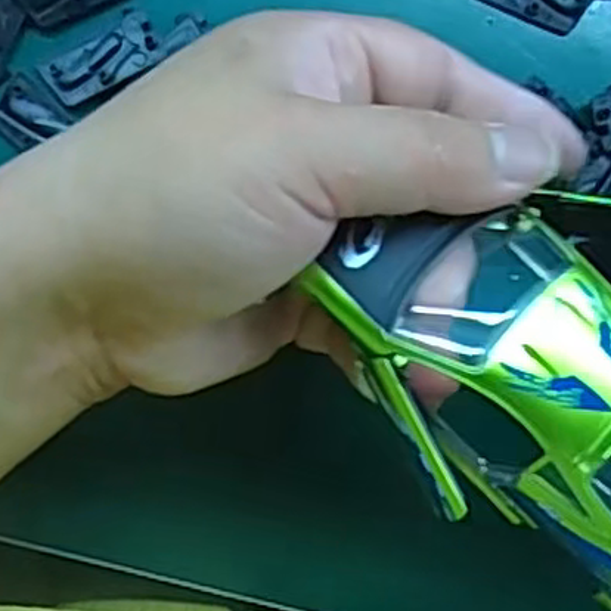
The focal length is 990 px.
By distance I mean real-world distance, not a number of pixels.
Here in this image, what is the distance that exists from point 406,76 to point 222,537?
14.8 cm

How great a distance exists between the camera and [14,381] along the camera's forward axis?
0.726 ft

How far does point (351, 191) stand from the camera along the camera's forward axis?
0.664ft

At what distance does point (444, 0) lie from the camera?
0.955 ft

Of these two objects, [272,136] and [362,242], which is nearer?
[272,136]

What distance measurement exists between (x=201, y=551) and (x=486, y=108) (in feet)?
0.506

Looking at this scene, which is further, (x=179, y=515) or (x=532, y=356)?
(x=179, y=515)

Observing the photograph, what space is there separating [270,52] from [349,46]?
0.081ft

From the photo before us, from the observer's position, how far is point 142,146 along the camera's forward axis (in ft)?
0.657

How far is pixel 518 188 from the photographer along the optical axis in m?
0.218

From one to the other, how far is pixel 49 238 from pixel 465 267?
89 mm

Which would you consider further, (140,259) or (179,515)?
(179,515)

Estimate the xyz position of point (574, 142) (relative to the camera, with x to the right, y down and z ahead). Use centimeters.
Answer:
(6.8, -4.1, 24.7)

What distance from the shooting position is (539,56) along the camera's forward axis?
11.47 inches

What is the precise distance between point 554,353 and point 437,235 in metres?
0.038

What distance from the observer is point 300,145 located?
0.642 feet

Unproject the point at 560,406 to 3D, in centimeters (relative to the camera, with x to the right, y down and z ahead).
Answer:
(5.3, 2.1, 20.3)

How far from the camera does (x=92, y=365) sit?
22.7 cm

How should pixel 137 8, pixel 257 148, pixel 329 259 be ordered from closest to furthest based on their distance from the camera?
pixel 257 148 < pixel 329 259 < pixel 137 8

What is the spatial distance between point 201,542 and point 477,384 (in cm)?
12.6

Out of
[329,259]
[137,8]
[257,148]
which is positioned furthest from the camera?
[137,8]

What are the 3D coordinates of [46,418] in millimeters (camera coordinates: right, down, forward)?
(-61, 27, 236)

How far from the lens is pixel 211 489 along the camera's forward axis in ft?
0.978
